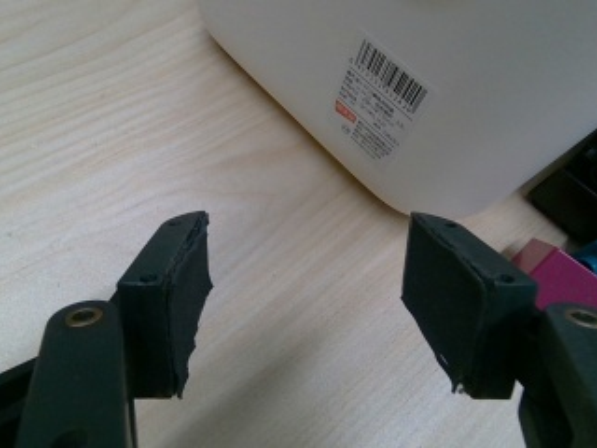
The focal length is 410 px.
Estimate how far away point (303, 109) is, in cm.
15.9
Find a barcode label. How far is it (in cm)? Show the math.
Location: (372, 60)
Endpoints: (360, 50), (421, 102)
Span in the image = sqrt((421 - 360)^2 + (102 - 50)^2) = 80 px
Actual span ≈ 2.4 cm
Distance from the camera = focal length * actual span / span in the image = 410 * 2.4 / 80 = 12.3 cm
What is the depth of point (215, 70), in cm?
19.2
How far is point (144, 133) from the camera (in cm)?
17.0
